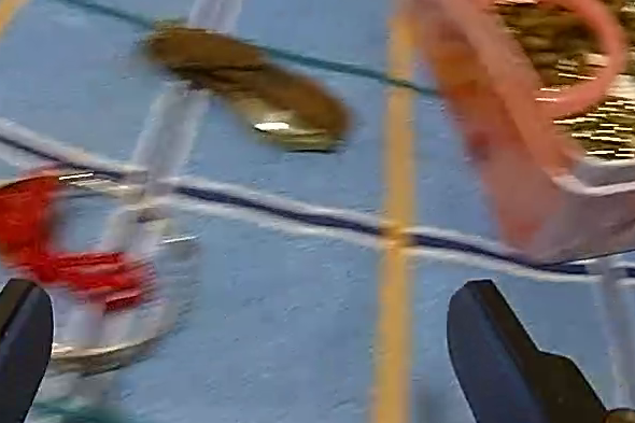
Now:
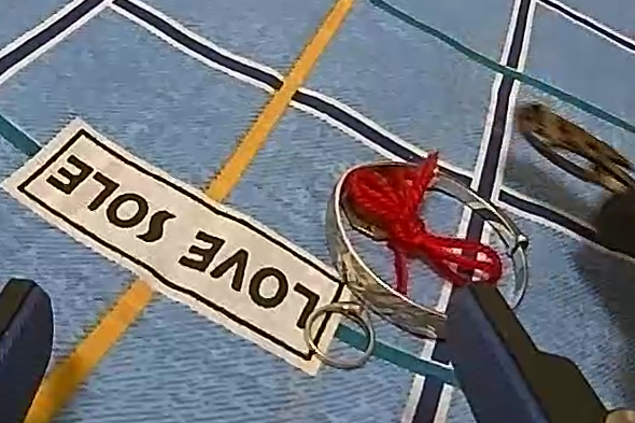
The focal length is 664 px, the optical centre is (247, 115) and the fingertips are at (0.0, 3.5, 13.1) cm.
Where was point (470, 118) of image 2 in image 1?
[146, 103]
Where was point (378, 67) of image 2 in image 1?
[40, 67]
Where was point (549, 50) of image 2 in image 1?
[269, 0]
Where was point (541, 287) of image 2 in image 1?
[218, 290]
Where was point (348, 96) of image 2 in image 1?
[0, 108]
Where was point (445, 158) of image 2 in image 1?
[108, 157]
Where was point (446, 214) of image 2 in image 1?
[92, 224]
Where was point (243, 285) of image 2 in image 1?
out of view
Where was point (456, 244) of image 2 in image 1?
[90, 260]
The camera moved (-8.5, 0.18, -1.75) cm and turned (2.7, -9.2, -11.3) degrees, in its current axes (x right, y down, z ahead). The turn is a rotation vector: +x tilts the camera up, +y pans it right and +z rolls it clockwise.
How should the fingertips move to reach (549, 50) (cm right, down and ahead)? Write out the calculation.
Same point in image 1: (269, 0)
Lens distortion: too large to triangulate
Depth ≈ 29.6 cm
Right of the camera ≈ 14.6 cm
Down from the camera ≈ -3.2 cm
Offset = (right, down, depth) − fingertips = (14.6, -3.2, 29.6) − (0.0, 3.5, 13.1) = (14.6, -6.7, 16.5) cm
Between the fingers? no
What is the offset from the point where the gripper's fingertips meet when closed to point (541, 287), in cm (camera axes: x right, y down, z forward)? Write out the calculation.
Same point in image 1: (218, 290)
Lens distortion: too large to triangulate
Depth ≈ 19.2 cm
Right of the camera ≈ 9.4 cm
Down from the camera ≈ 5.5 cm
Offset = (right, down, depth) − fingertips = (9.4, 5.5, 19.2) − (0.0, 3.5, 13.1) = (9.4, 2.0, 6.1) cm
Between the fingers? no
